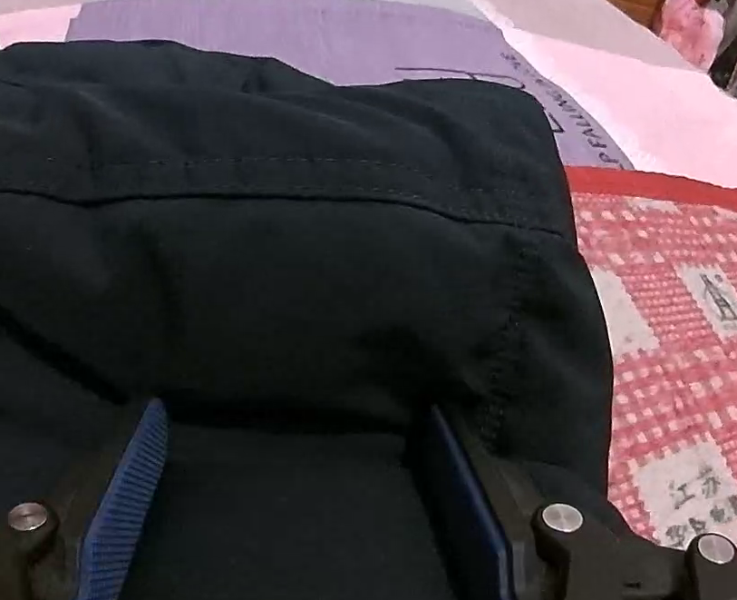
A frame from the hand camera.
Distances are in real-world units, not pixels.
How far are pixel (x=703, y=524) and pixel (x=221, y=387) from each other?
approximately 5 inches
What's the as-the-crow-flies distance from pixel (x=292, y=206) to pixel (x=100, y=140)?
approximately 2 inches
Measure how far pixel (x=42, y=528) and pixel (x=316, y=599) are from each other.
approximately 2 inches
